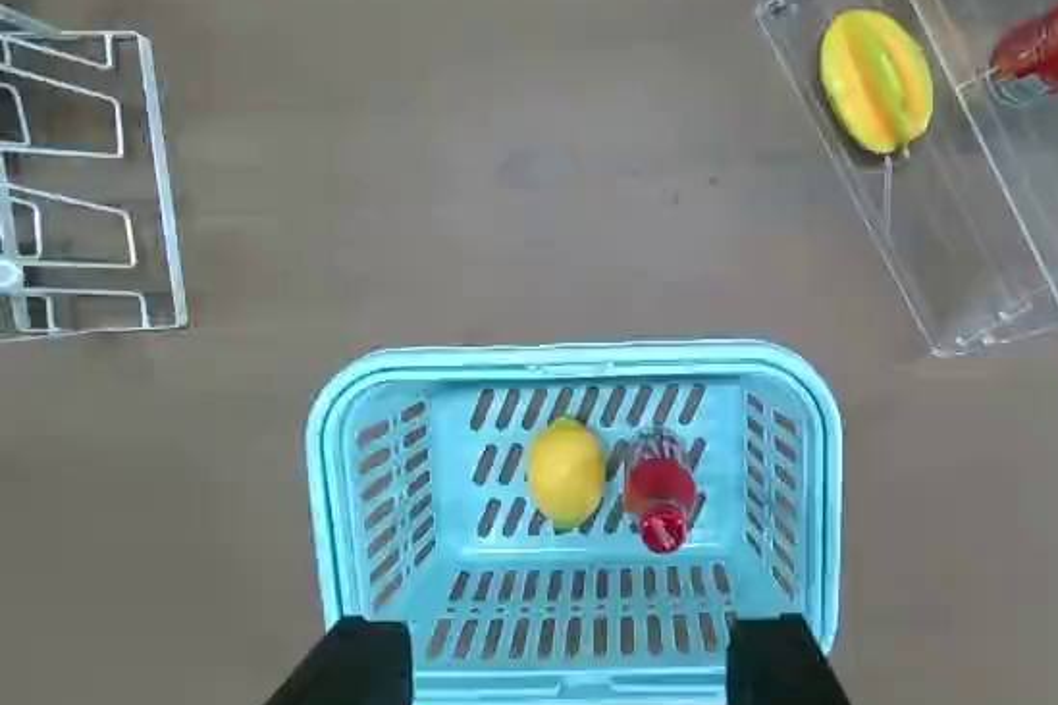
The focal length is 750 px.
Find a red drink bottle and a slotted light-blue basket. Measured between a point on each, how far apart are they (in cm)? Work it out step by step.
Red drink bottle: pixel (660, 490), depth ≈ 48.7 cm
Slotted light-blue basket: pixel (575, 688), depth ≈ 48.2 cm
Gap across the image ≈ 14.0 cm
Depth gap = 48.7 - 48.2 = 0.5 cm
Distance = sqrt(gap across the image^2 + depth gap^2) = sqrt(14.0^2 + 0.5^2) = 14.0 cm
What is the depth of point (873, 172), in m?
0.592
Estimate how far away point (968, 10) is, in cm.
57.0
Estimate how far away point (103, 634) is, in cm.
66.3
